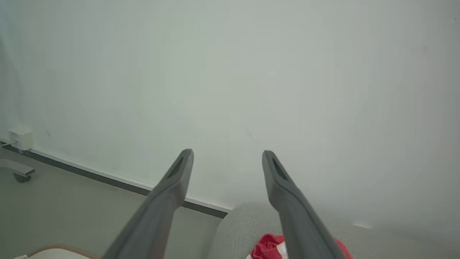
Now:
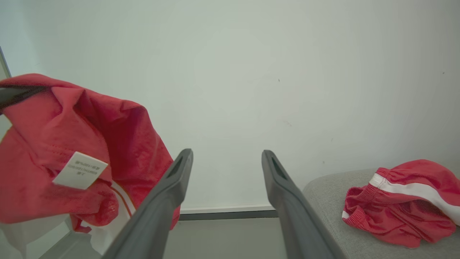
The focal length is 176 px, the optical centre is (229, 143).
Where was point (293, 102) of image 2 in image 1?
[263, 119]
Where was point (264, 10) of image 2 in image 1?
[272, 11]
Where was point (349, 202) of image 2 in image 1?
[257, 250]
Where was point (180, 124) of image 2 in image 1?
[143, 93]
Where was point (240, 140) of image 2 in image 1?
[200, 134]
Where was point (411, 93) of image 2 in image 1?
[369, 155]
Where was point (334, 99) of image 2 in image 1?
[301, 132]
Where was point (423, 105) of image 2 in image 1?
[375, 170]
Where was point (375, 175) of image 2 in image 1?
[284, 241]
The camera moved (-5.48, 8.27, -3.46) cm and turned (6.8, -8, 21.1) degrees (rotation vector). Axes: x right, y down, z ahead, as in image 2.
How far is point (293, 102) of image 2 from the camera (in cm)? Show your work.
Match in image 1: (263, 119)
Lens distortion: small
Corrected for the turn = (263, 119) rotated by (-6.8, 8, -21.1) degrees = (281, 124)
Disparity in y = 124 − 102 = 22 px
Pixels from centre = 124 − 143 = -19 px
Depth = (focal length × move down − pixels from centre × move ahead) ÷ disparity = (176 × 8.27 − (-19) × (-3.46)) ÷ 22 = (1455.52 − 65.74) ÷ 22 = 1389.78 ÷ 22 = 63.2 cm
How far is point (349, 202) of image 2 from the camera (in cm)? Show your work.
Match in image 1: (257, 250)
Lens distortion: small
Corrected for the turn = (257, 250) rotated by (-6.8, 8, -21.1) degrees = (332, 262)
Disparity in y = 262 − 202 = 60 px
Pixels from centre = 262 − 143 = 119 px
Depth = (focal length × move down − pixels from centre × move ahead) ÷ disparity = (176 × 8.27 − 119 × (-3.46)) ÷ 60 = (1455.52 − (-411.74)) ÷ 60 = 1867.26 ÷ 60 = 31.1 cm
